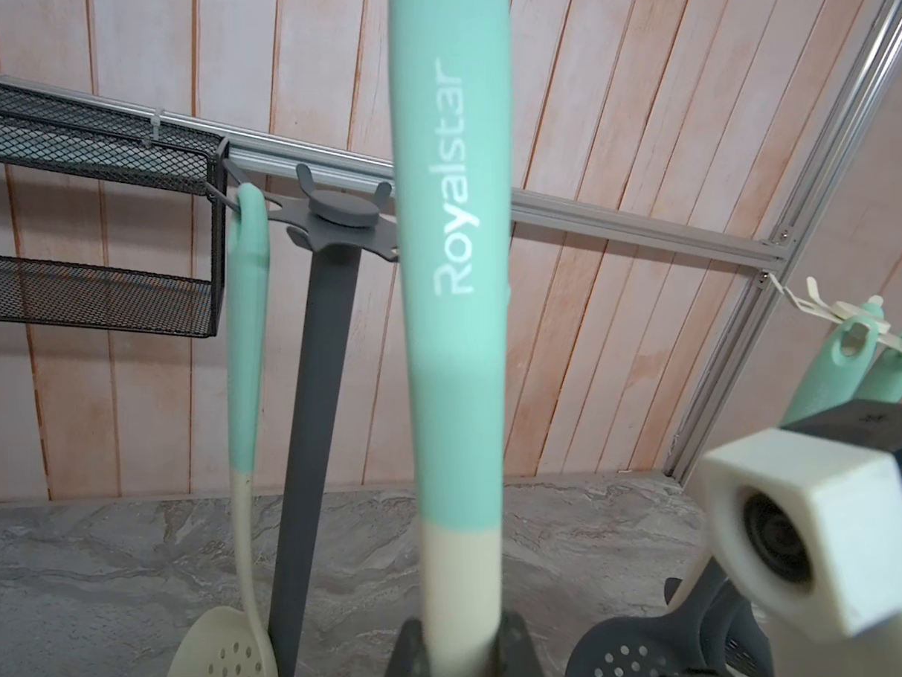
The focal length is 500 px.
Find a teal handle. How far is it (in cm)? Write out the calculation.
Pixel: (451, 108)
Endpoints: (398, 215), (509, 212)
Span in the image = √((509 − 398)² + (215 − 212)²) = 111 px
Actual span ≈ 1.4 cm
Depth = focal length × actual span / span in the image = 500 × 1.4 / 111 = 6.3 cm
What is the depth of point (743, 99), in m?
0.627
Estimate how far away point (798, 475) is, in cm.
8.4
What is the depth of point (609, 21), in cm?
53.6
